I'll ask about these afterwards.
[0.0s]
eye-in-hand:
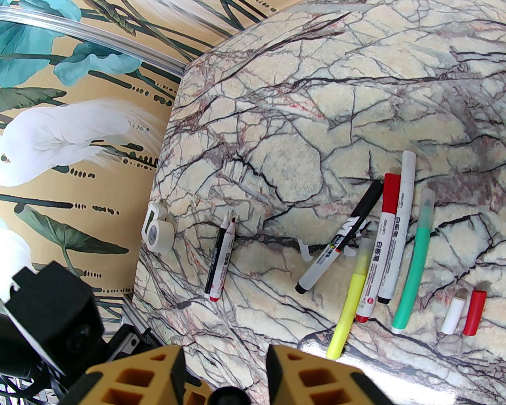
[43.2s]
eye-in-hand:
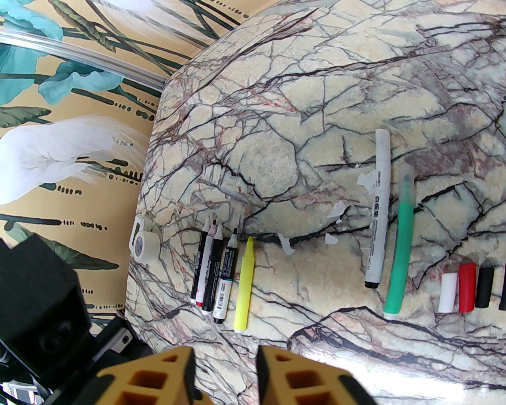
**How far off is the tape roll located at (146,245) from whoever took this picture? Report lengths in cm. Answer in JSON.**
{"estimate_cm": 50.8}

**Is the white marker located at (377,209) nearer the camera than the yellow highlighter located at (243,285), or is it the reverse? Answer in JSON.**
{"estimate": "white marker"}

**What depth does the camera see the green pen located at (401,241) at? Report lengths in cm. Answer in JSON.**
{"estimate_cm": 18.0}

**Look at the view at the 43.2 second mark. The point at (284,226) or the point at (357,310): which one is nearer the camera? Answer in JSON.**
{"estimate": "point at (357,310)"}

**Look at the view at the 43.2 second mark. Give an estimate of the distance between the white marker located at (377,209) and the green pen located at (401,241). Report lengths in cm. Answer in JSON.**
{"estimate_cm": 3.6}

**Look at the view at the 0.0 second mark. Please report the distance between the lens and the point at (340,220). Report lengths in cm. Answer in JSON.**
{"estimate_cm": 26.6}

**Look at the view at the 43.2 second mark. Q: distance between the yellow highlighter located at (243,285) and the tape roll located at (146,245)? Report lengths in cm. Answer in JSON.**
{"estimate_cm": 26.6}

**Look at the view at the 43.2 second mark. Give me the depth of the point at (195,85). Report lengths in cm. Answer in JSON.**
{"estimate_cm": 55.4}

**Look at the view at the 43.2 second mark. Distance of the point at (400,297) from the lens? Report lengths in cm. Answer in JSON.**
{"estimate_cm": 17.2}

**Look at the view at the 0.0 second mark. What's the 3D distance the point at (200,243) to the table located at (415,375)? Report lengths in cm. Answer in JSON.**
{"estimate_cm": 39.0}

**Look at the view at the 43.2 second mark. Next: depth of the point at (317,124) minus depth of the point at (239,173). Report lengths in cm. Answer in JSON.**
{"estimate_cm": -9.2}

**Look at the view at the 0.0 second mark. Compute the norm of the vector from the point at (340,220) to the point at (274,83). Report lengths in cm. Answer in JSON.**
{"estimate_cm": 24.8}

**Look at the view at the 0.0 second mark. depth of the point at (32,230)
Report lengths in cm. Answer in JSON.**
{"estimate_cm": 55.1}

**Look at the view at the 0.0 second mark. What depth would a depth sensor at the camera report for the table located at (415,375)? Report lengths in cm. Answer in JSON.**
{"estimate_cm": 15.3}

